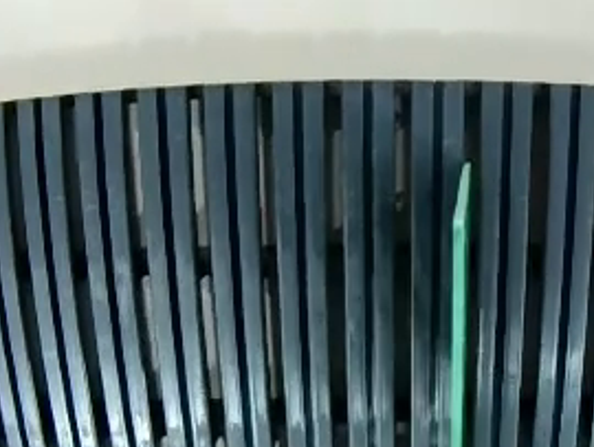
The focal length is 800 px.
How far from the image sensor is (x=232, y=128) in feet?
0.61

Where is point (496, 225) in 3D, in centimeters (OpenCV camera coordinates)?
(4.6, 0.0, 18.0)

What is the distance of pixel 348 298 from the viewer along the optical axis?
187 millimetres

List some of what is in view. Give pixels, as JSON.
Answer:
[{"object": "board", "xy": [458, 326]}]

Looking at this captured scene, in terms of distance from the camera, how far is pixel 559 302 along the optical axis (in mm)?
184

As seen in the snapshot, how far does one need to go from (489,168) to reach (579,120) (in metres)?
0.02

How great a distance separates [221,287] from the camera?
0.19 m

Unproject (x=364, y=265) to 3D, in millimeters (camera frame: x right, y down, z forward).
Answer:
(16, 10, 186)

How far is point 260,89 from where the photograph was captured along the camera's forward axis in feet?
0.60

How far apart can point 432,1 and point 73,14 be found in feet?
0.31

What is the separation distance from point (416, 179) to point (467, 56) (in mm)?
38

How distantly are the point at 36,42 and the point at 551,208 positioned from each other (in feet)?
0.46

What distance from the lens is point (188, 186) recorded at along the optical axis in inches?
7.35

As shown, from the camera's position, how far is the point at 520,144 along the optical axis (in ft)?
0.58

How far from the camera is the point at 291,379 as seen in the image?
0.637 ft
